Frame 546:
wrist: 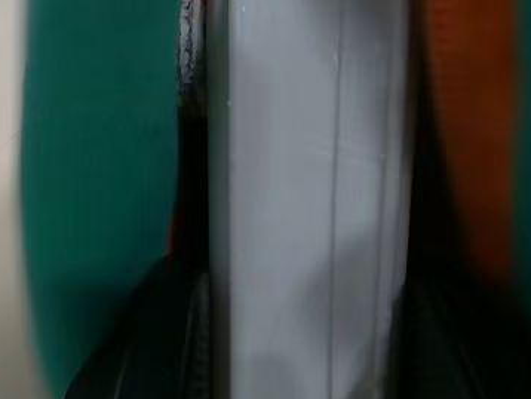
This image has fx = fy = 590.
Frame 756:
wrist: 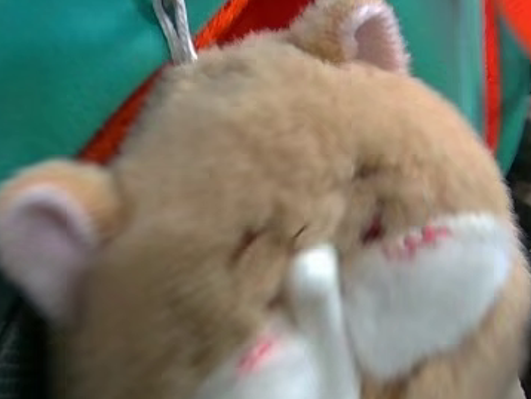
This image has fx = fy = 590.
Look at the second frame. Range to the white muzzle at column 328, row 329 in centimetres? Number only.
6.8
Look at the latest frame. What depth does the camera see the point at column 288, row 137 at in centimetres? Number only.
6.9
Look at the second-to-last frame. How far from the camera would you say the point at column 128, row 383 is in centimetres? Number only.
6.5
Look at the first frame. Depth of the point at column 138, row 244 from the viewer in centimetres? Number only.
7.8
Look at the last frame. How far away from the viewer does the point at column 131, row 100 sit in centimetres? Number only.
8.3
